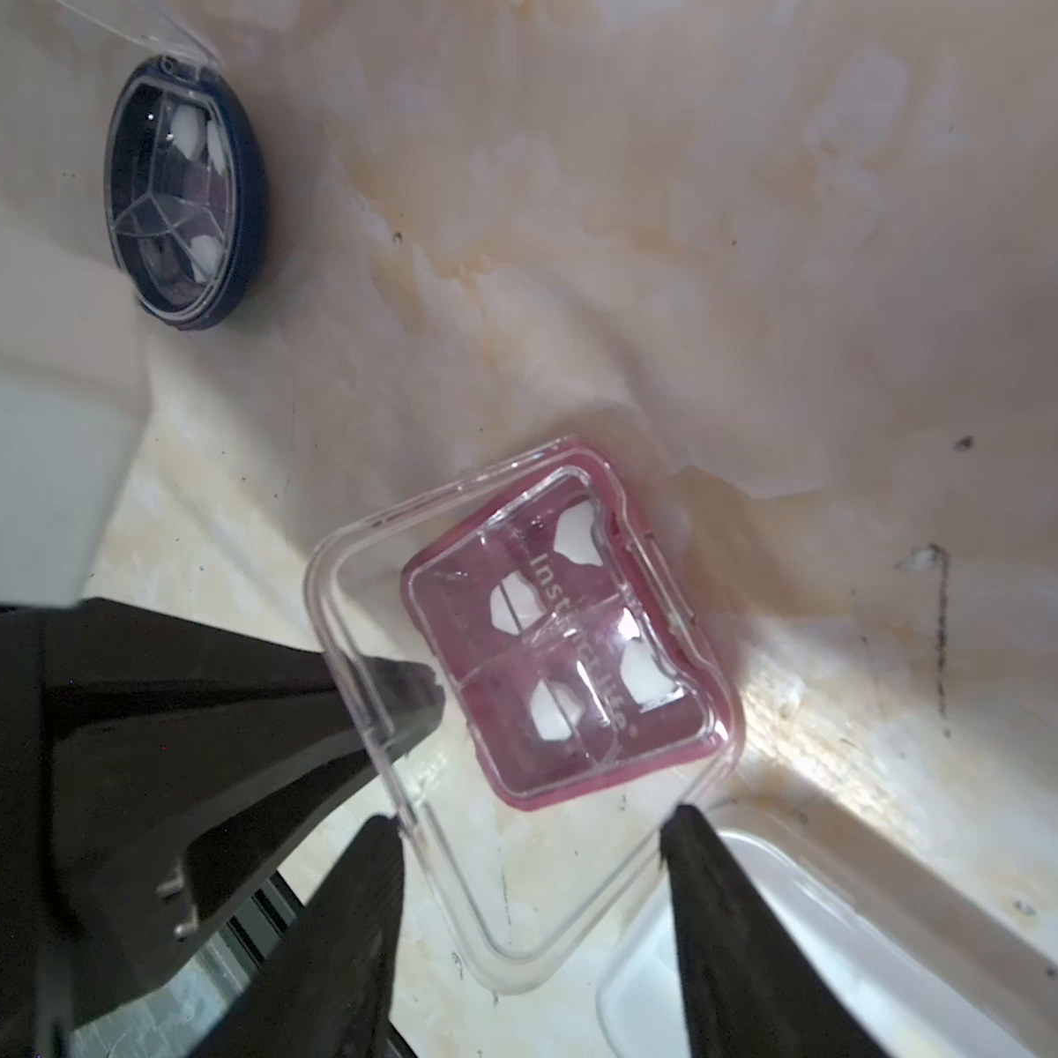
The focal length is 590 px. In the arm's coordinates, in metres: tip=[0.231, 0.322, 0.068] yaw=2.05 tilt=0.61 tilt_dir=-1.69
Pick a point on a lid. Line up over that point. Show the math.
Lid: at (510, 582)
Spot straight below the gripper: (649, 722)
Gap right in the picture ~ -0.035 m
Gap up in the picture ~ 0.028 m
Picture right, in the arm's axes = (cos(yaw), sin(yaw)) = (cos(2.05), sin(2.05)) = (-0.461, 0.887)
Picture up, in the arm's axes = (-sin(yaw), cos(yaw)) = (-0.887, -0.461)
Move = gap right * picture right + gap up * picture up = -0.035 * (-0.461, 0.887) + 0.028 * (-0.887, -0.461) = (-0.009, -0.044) m
Goal = tip + move = (0.231, 0.322) + (-0.009, -0.044) = (0.222, 0.278) m
Length of the move = sqrt((-0.009)**2 + (-0.044)**2) = 0.045 m
Already lined up (within 0.02 m)? 0.045 >= 0.02, so no
